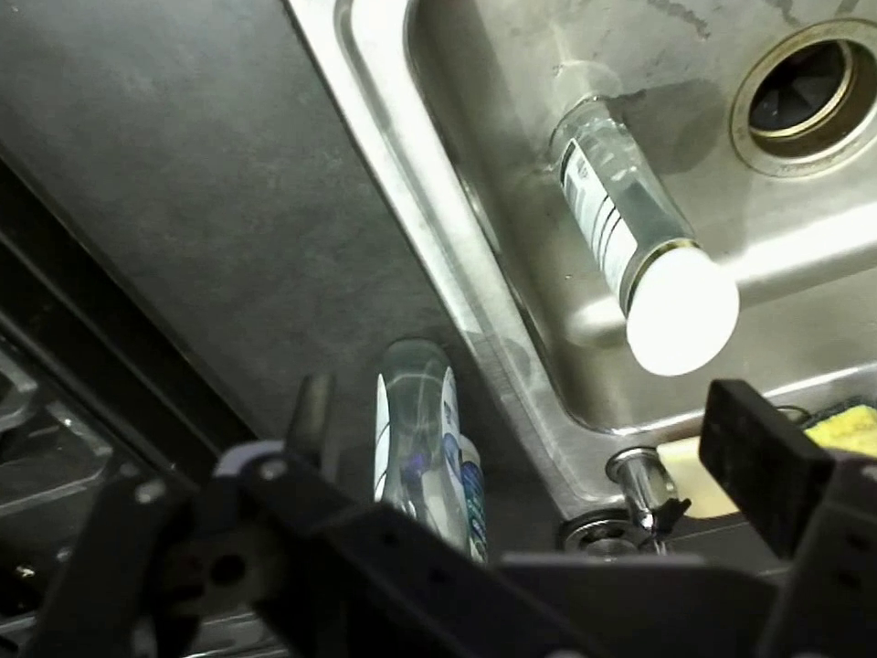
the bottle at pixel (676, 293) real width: 5.6cm
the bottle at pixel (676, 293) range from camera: 32.2cm
